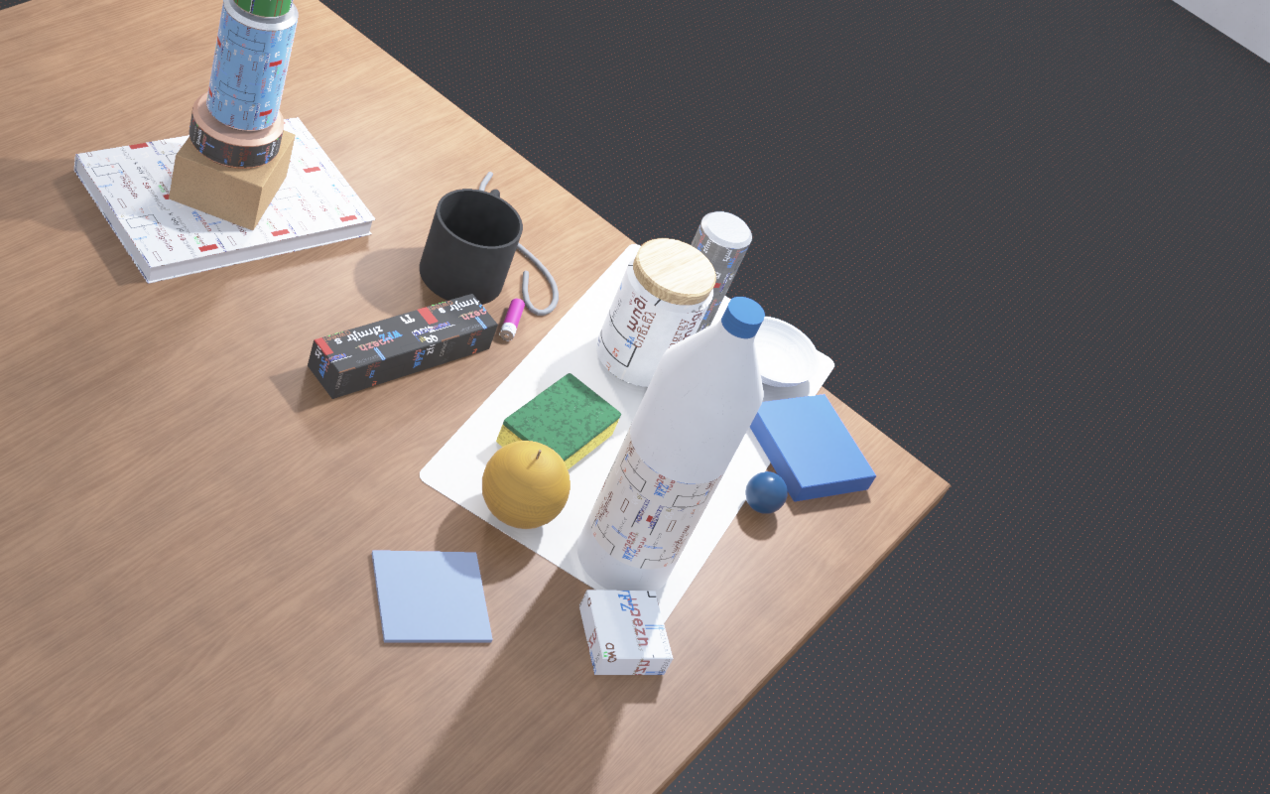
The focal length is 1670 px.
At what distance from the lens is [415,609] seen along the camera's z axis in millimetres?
1373

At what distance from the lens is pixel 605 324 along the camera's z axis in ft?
5.36

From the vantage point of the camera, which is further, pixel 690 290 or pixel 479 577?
pixel 690 290

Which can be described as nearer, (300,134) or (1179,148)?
(300,134)

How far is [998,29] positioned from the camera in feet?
13.41

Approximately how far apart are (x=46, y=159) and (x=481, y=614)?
639mm

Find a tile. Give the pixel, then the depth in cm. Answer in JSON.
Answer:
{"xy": [431, 597], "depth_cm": 138.6}

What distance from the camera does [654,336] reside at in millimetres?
1592

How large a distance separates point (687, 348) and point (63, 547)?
1.691 ft

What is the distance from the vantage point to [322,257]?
1.63m

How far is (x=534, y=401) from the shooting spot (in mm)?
1542

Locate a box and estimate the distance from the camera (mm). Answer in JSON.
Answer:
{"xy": [401, 345], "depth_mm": 1532}

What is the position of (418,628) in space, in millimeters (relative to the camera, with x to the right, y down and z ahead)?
(-177, 189, 1361)

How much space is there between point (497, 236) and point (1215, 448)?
197.8cm

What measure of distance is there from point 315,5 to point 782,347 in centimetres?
68.0

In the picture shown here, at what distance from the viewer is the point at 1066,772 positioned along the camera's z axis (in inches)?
99.01

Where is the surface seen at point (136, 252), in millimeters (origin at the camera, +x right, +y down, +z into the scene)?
(-462, -134, 1544)

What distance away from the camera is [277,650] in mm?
1310

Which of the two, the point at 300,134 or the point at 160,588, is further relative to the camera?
the point at 300,134
